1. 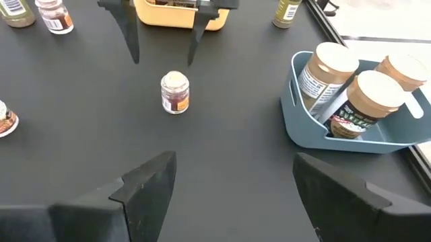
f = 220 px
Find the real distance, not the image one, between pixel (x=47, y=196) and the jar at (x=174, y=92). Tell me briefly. Around 19.4 cm.
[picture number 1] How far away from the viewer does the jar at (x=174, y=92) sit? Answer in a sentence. The camera is 29.9 cm from the jar at (x=174, y=92).
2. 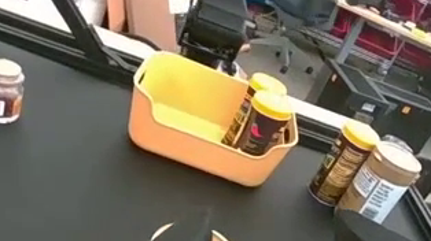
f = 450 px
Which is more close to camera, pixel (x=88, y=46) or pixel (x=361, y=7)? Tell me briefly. Pixel (x=88, y=46), I think.
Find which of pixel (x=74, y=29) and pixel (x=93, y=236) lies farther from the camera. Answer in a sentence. Pixel (x=74, y=29) lies farther out.
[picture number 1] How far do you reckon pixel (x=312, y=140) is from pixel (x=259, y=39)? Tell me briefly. About 27.3 cm, straight-line.
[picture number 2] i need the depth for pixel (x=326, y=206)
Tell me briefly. Looks like 57.7 cm.
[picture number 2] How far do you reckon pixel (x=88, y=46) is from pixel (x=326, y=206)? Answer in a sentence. That's roughly 39.4 cm.
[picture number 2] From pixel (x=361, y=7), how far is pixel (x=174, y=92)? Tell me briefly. 295.0 cm or so.
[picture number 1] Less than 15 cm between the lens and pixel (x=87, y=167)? Nope
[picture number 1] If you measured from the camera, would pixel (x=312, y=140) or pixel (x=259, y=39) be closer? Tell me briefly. Should be pixel (x=312, y=140).
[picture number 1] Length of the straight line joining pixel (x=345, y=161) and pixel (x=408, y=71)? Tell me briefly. ~15.1 cm
